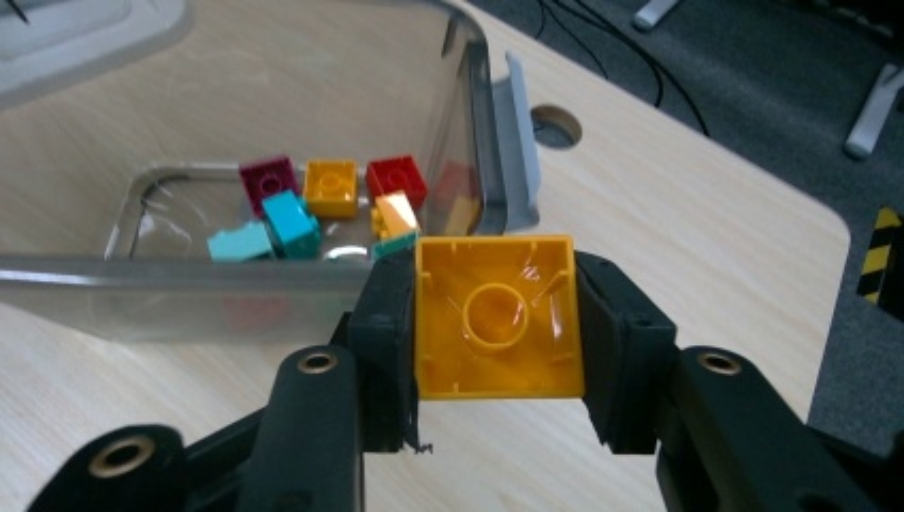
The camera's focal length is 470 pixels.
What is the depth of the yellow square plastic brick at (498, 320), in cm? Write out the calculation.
True span ~ 2.9 cm
Edge pixels: (497, 238), (499, 398)
Apparent span = sqrt((499 - 497)**2 + (398 - 238)**2) = 160 px
Distance from the camera = focal length * true span / apparent span = 470 * 2.9 / 160 = 8.5 cm
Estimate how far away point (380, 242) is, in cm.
28.9
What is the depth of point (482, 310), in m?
0.087
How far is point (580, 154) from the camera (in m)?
0.377
